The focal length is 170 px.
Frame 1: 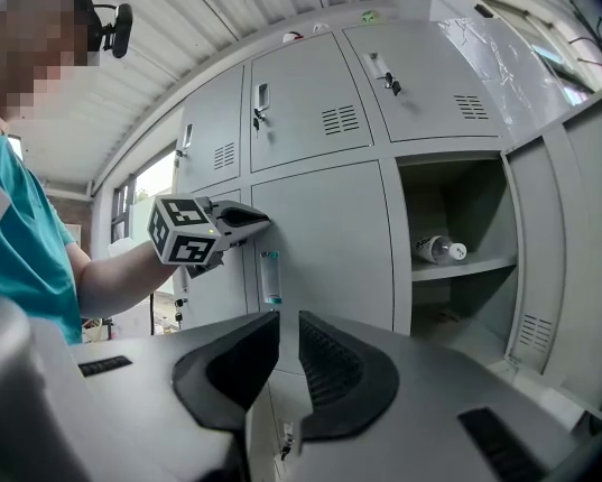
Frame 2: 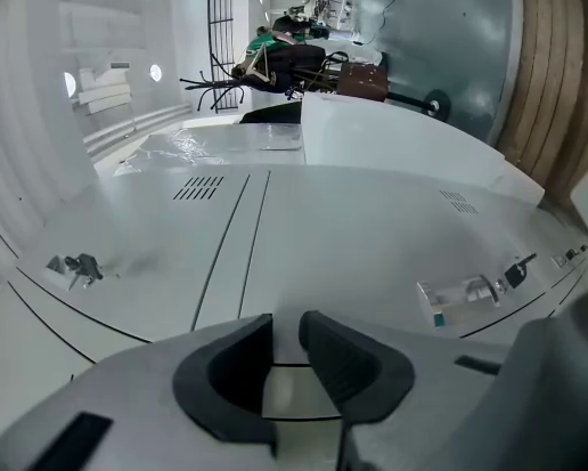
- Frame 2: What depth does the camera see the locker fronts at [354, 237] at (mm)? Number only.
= 169
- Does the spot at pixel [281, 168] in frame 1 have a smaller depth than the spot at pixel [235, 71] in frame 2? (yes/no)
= Yes.
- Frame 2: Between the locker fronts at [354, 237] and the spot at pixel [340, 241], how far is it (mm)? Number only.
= 17
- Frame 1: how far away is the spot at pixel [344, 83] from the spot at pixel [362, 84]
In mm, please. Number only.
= 40
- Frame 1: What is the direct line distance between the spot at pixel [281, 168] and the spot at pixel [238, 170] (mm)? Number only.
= 114
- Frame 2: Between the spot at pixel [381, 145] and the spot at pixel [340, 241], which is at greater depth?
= spot at pixel [381, 145]
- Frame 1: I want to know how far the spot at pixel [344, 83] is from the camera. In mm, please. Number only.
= 283
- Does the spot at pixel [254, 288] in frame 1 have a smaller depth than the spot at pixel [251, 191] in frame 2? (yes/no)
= No.
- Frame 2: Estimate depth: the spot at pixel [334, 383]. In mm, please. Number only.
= 70
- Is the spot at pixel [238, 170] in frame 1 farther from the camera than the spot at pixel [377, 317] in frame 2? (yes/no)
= Yes.
